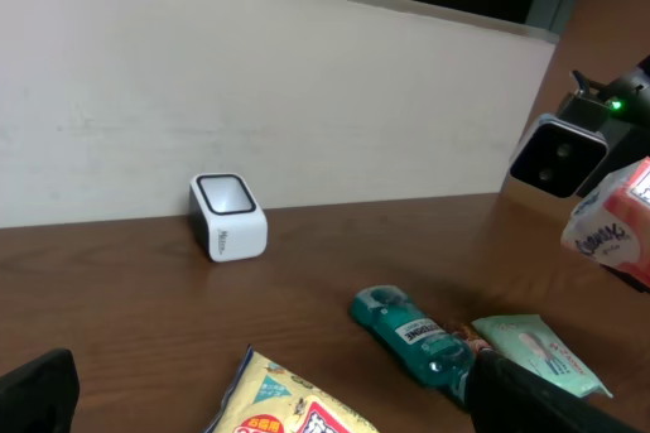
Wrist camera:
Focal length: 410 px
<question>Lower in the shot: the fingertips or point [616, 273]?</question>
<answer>the fingertips</answer>
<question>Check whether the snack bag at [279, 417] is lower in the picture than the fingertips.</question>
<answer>yes</answer>
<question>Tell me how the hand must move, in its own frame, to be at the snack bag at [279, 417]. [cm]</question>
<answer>0.8 centimeters right, then 17.9 centimeters down, then 13.3 centimeters forward</answer>
